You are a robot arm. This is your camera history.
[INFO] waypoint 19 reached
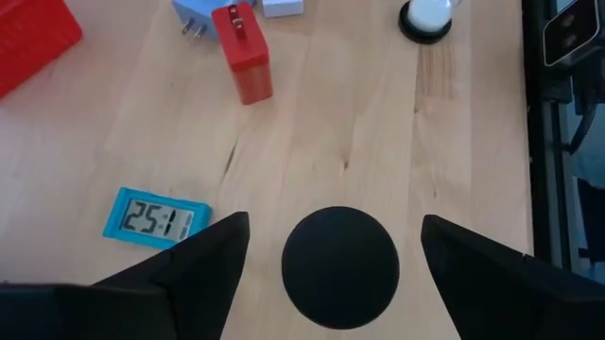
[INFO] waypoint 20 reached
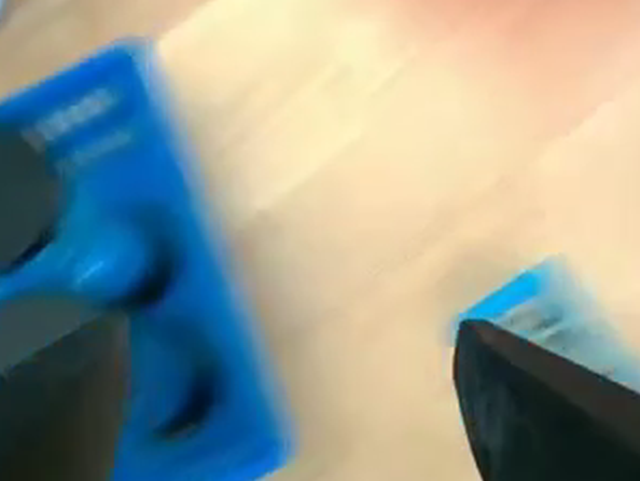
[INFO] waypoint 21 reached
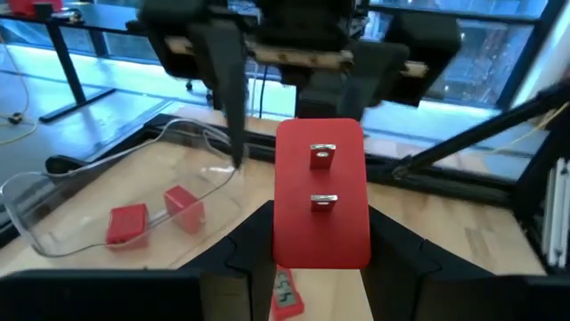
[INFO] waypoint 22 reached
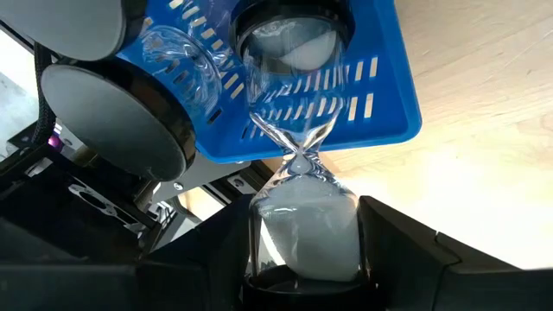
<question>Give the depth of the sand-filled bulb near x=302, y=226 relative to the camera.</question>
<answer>Approximately 8.6 centimeters</answer>
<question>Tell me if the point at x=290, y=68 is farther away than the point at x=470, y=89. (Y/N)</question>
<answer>N</answer>
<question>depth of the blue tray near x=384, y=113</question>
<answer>Approximately 11.1 centimeters</answer>
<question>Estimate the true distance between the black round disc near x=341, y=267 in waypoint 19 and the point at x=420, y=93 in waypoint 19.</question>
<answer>Approximately 19.3 centimeters</answer>
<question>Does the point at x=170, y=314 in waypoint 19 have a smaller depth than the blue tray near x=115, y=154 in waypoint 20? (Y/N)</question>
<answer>Y</answer>
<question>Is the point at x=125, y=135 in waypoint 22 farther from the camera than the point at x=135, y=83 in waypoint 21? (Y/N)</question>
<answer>N</answer>
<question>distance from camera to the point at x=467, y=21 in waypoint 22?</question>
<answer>Approximately 11.9 centimeters</answer>
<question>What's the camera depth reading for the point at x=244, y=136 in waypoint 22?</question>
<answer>Approximately 15.7 centimeters</answer>
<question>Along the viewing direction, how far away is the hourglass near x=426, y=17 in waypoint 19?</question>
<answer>Approximately 25.6 centimeters</answer>
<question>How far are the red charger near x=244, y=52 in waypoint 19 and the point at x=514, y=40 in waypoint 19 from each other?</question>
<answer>Approximately 24.6 centimeters</answer>
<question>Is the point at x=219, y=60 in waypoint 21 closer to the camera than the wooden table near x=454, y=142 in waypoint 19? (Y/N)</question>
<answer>Y</answer>
